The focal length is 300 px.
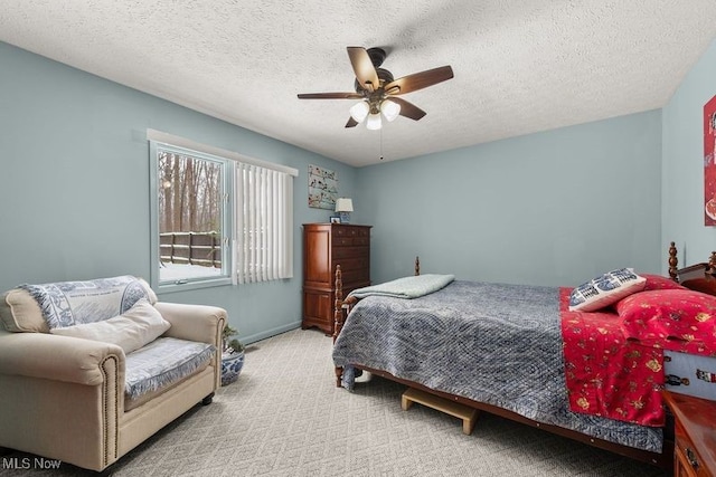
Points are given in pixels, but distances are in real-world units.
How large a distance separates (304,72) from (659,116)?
348 cm

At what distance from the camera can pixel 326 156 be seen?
15.3 ft

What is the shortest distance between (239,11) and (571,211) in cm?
373

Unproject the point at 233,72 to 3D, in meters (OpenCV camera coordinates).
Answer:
(-0.95, -1.27, 2.31)

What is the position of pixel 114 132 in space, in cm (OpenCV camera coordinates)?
(-198, -87, 248)

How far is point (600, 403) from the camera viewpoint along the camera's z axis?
1509 mm

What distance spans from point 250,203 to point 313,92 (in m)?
1.54

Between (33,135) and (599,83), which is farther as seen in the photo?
(599,83)

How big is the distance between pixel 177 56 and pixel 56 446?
2415 mm

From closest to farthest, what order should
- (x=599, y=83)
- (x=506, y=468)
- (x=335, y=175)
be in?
(x=506, y=468) < (x=599, y=83) < (x=335, y=175)

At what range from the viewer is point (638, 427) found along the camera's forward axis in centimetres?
143

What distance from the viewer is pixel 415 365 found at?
6.86ft

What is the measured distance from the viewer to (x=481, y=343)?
186 cm

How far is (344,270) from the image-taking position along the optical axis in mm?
4242

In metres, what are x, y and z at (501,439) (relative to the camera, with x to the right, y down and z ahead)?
(0.90, 1.26, 1.90)

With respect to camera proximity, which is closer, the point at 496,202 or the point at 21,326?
the point at 21,326

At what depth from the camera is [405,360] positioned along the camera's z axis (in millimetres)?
2125

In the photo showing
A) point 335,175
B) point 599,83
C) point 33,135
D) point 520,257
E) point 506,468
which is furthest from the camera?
point 335,175

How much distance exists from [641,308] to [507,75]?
1.85 m

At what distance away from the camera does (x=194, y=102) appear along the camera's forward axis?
112 inches

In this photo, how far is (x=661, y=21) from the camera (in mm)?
1746

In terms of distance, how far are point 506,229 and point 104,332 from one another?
4068 mm

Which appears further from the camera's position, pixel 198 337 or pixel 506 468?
pixel 198 337
